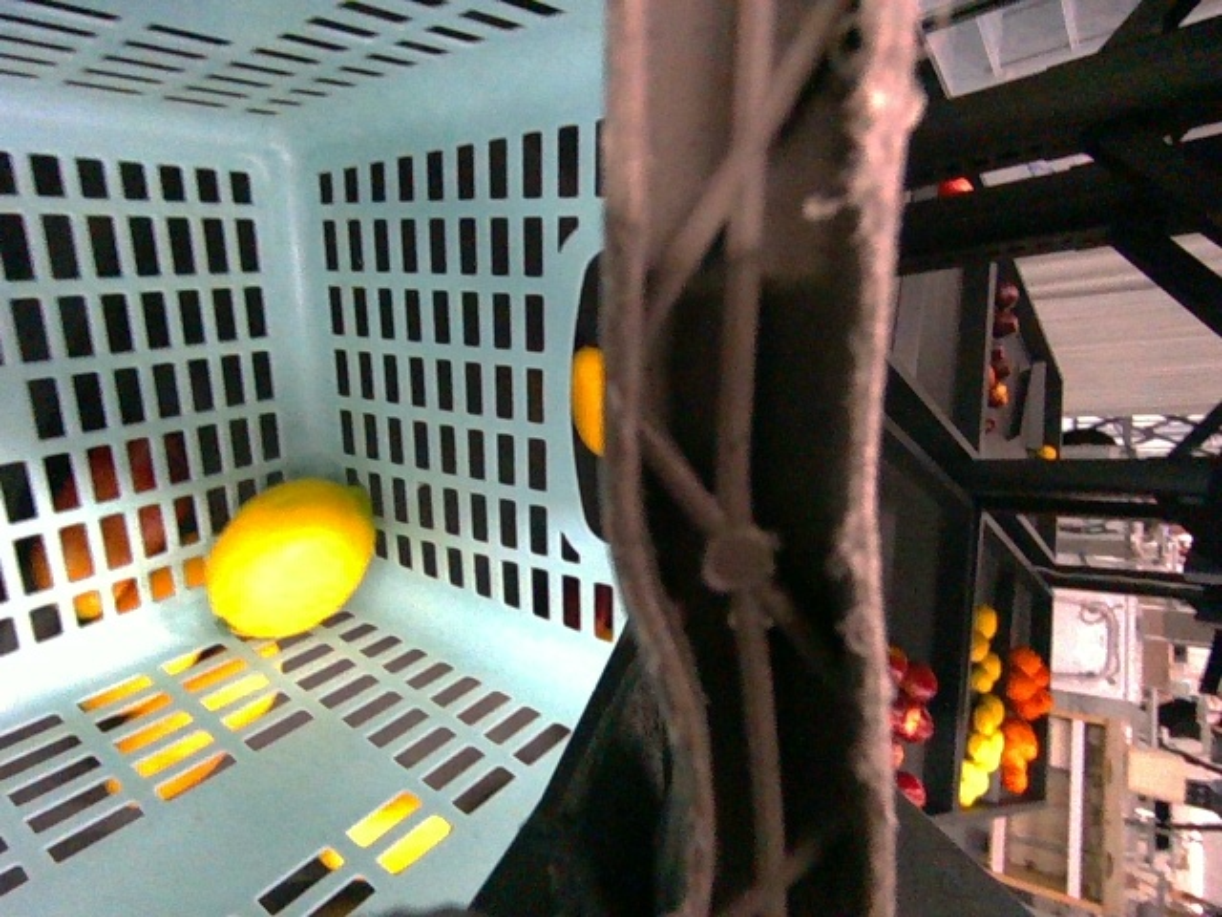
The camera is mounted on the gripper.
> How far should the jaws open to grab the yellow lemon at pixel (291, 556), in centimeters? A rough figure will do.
7 centimeters
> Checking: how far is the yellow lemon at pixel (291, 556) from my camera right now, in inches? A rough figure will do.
12 inches
